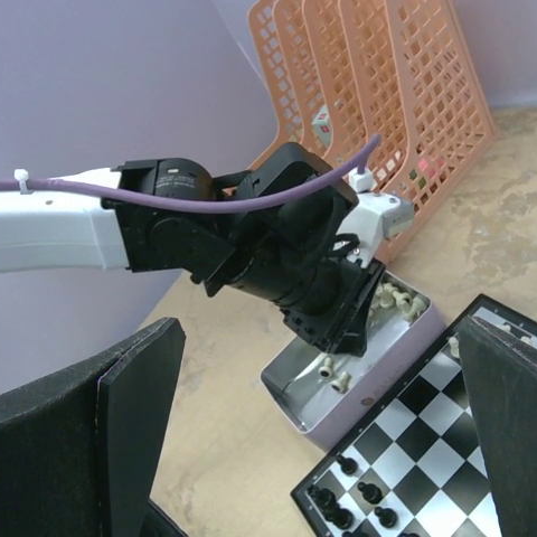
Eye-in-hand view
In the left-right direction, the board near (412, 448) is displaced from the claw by 3 inches to the right.
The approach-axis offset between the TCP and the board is 3 inches.
